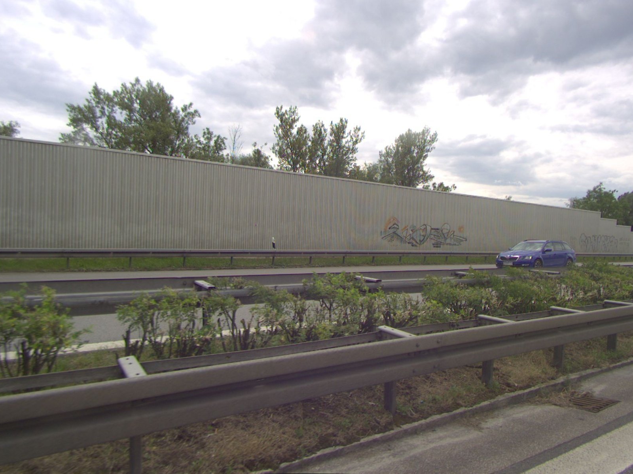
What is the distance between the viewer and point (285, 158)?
51344 millimetres

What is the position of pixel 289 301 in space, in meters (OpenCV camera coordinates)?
(-0.27, 0.60, 3.76)

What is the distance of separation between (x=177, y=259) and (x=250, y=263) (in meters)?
3.02

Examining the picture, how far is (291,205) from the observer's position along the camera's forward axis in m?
19.9

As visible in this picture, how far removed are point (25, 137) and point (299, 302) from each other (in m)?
15.1

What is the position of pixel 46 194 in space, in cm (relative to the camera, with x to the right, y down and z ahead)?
(-999, -152, 1427)

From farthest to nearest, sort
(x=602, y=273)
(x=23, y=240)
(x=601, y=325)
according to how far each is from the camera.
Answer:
1. (x=23, y=240)
2. (x=602, y=273)
3. (x=601, y=325)

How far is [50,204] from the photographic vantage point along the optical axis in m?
14.3

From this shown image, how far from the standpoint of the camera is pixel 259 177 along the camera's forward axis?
18910mm

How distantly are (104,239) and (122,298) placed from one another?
46.5 ft

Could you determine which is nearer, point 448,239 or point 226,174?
point 226,174

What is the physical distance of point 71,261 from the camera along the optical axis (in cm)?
1377

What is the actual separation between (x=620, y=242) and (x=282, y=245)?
4139 cm

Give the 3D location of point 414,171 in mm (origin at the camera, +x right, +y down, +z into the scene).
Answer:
(13293, -8614, 53573)

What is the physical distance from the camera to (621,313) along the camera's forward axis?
4.91 m

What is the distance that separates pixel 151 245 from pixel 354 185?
1128 cm

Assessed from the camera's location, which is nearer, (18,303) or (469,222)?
(18,303)

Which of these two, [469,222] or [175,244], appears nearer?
[175,244]

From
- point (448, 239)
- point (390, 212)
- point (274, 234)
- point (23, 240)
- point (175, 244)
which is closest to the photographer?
point (23, 240)

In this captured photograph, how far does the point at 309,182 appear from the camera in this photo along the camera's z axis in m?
20.5

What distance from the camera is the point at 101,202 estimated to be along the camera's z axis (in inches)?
601

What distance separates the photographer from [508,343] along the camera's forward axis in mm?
3520

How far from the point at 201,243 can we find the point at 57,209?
561 cm
